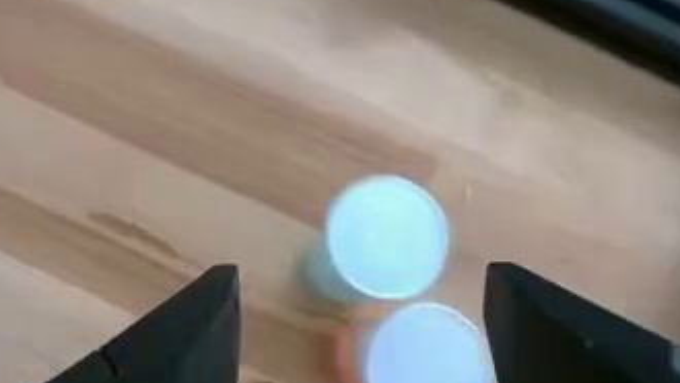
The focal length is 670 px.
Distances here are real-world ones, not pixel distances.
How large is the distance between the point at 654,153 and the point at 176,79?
15.8 cm

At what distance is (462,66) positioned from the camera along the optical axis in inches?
8.65

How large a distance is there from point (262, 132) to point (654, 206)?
0.424 ft

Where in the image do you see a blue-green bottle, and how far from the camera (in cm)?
(384, 239), 13.9 cm

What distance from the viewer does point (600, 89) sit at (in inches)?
8.94

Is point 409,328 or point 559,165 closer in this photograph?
point 409,328

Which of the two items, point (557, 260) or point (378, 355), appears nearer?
point (378, 355)

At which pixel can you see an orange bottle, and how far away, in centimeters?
(421,365), 13.6 centimeters

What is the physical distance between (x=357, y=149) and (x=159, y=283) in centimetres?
7.2

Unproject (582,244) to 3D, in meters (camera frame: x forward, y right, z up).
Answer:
(0.215, 0.076, -0.016)

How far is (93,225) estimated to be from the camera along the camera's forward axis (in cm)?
18.9

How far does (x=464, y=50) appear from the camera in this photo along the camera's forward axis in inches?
8.70

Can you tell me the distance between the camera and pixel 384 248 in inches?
5.46

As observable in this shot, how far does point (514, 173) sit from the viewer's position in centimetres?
21.5

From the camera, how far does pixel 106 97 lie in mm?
197

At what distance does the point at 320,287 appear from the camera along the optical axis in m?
0.195

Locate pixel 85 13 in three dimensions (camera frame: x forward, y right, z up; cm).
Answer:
(20.1, -7.9, 5.5)

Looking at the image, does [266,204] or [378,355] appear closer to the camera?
[378,355]

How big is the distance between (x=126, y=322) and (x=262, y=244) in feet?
0.145
